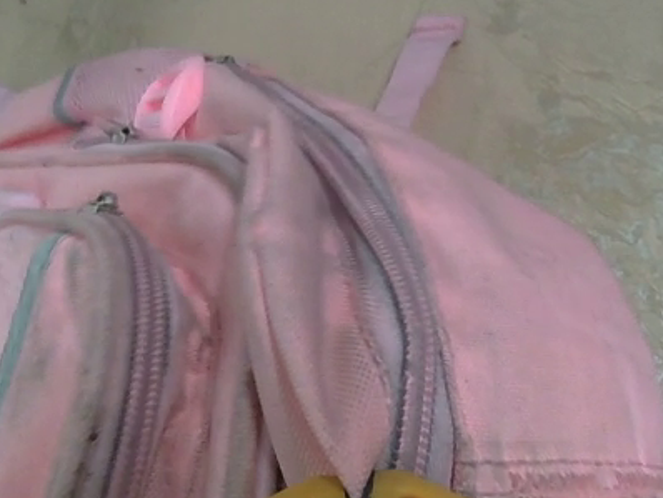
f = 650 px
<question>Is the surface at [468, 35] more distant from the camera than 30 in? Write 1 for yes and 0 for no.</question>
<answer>0</answer>
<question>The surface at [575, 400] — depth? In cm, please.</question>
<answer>Close to 11.8 cm.</answer>
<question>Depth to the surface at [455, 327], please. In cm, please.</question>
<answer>11.7 cm or so.</answer>
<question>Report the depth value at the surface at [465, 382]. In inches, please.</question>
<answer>Its depth is about 4.4 in.</answer>
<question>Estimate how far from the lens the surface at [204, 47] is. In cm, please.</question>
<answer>Roughly 39.5 cm from the viewpoint.</answer>
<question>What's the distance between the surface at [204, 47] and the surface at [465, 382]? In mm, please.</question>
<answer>Best guess: 334 mm.</answer>
